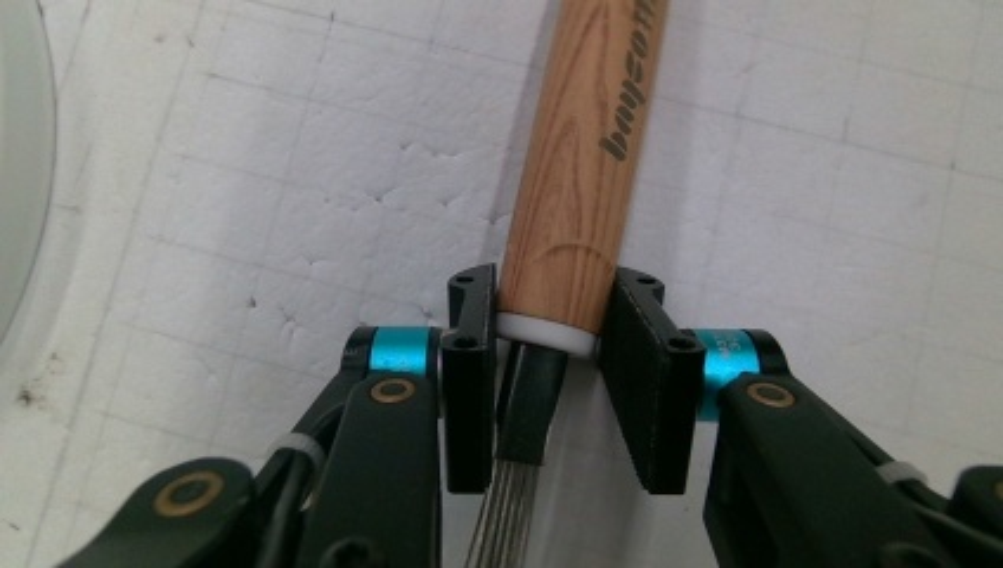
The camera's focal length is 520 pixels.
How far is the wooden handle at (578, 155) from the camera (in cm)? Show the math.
Actual size ≈ 1.8 cm
Endpoints: (531, 146), (635, 168)
Size in pixels = √((635 - 531)² + (168 - 146)²) = 106 px
Depth = focal length × actual size / size in pixels = 520 × 1.8 / 106 = 8.8 cm
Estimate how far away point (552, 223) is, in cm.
8.2
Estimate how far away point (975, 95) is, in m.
0.115
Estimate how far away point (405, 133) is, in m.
0.115
